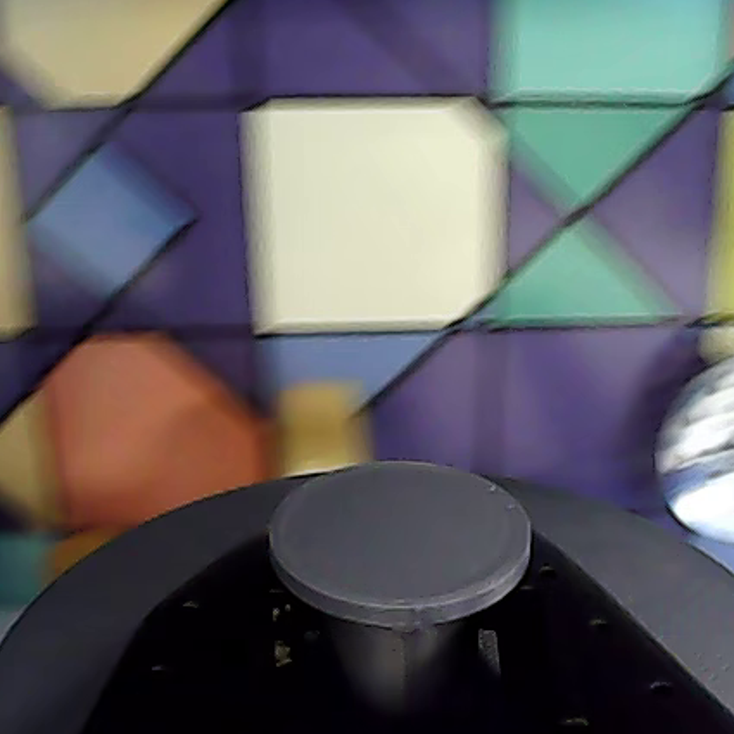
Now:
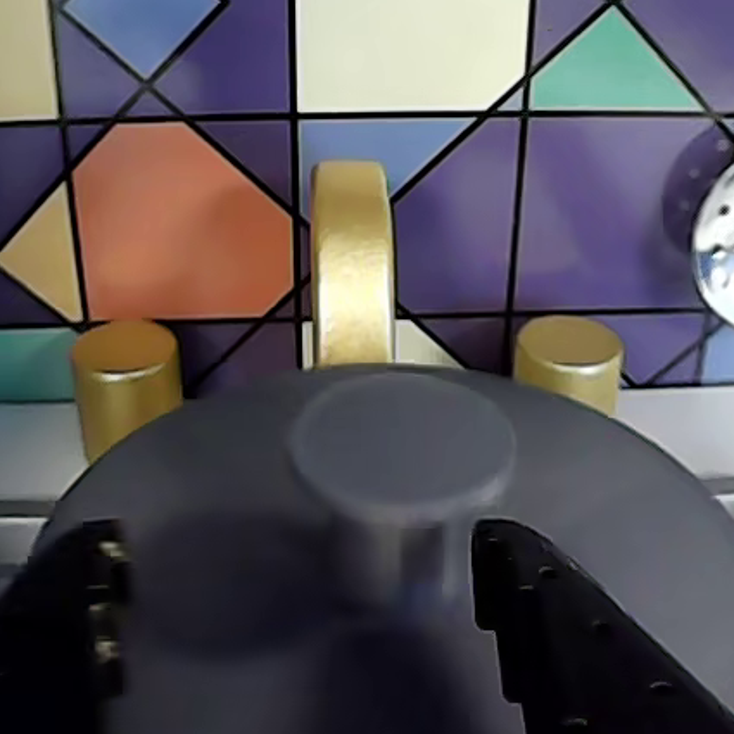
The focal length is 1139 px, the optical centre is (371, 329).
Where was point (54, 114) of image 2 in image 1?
[30, 322]
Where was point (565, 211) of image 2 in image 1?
[541, 415]
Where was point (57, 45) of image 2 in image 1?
[31, 255]
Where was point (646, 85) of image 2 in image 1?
[618, 292]
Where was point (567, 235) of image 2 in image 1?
[543, 438]
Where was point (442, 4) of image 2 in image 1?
[413, 216]
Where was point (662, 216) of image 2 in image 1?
[639, 418]
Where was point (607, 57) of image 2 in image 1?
[580, 264]
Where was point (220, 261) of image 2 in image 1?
[194, 466]
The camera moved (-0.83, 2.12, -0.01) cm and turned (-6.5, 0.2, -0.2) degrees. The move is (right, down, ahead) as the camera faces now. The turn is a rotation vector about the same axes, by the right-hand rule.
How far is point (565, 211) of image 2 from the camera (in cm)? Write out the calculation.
Match in image 1: (541, 415)
Lens distortion: small
Corrected for the turn = (541, 415) rotated by (6.5, -0.2, 0.2) degrees = (536, 286)
Disparity in y = 286 − 211 = 75 px
Pixels from centre = 286 − 329 = -43 px
Depth = (focal length × move down − pixels from centre × move ahead) / disparity = (1139 × 2.12 − (-43) × (-0.01)) / 75 = (2414.68 − 0.43) / 75 = 2414.25 / 75 = 32.2 cm
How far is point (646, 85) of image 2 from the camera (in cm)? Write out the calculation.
Match in image 1: (618, 292)
Lens distortion: small
Corrected for the turn = (618, 292) rotated by (6.5, -0.2, 0.2) degrees = (617, 163)
Disparity in y = 163 − 85 = 78 px
Pixels from centre = 163 − 329 = -166 px
Depth = (focal length × move down − pixels from centre × move ahead) / disparity = (1139 × 2.12 − (-166) × (-0.01)) / 78 = (2414.68 − 1.66) / 78 = 2413.02 / 78 = 30.9 cm
